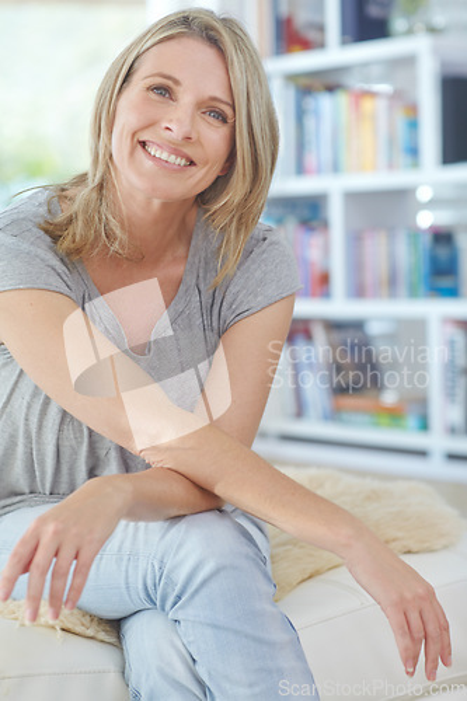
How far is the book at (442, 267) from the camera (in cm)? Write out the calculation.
Edge pixels: (443, 230), (444, 297)
Physical size ≈ 22.2 cm
Size in pixels = √((444 − 443)² + (297 − 230)²) = 67 px
Focal length ≈ 890 px
Distance from the camera = focal length × physical size ÷ size in pixels = 890 × 22.2 ÷ 67 = 294.9 cm
